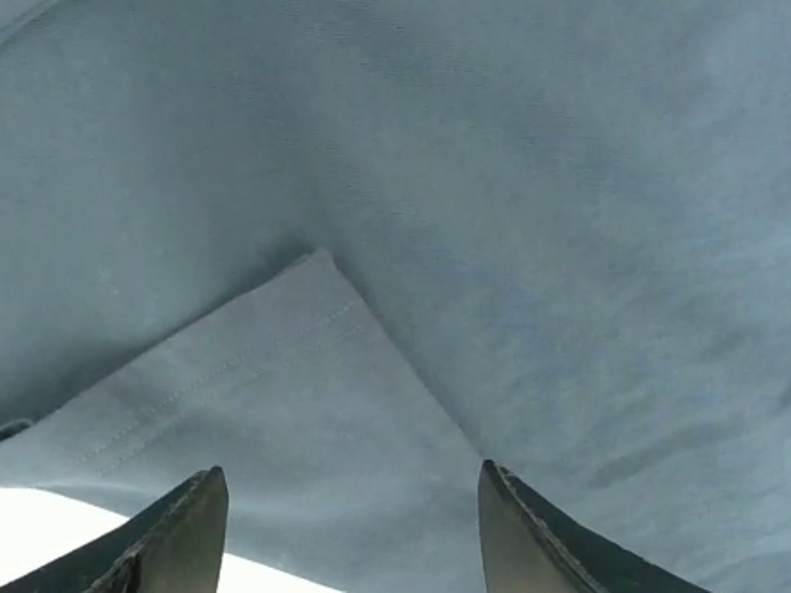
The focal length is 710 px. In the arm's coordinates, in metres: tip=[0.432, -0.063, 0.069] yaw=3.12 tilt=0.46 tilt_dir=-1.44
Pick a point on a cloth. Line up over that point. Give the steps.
Cloth: at (336, 229)
Spot straight below the gripper: (364, 377)
Offset right in the picture ≈ -0.007 m
Offset up in the picture ≈ 0.043 m
Picture right, in the arm's axes = (cos(yaw), sin(yaw)) = (cos(3.12), sin(3.12)) = (-1.000, 0.022)
Picture up, in the arm's axes = (-sin(yaw), cos(yaw)) = (-0.022, -1.000)
Move = offset right × picture right + offset up × picture up = -0.007 × (-1.000, 0.022) + 0.043 × (-0.022, -1.000) = (0.006, -0.043) m
Target = tip + move = (0.432, -0.063) + (0.006, -0.043) = (0.438, -0.106) m
Distance to move = √(0.006² + (-0.043)²) = 0.043 m
Lined up before the move (within 0.02 m)? 0.043 ≥ 0.02, so no
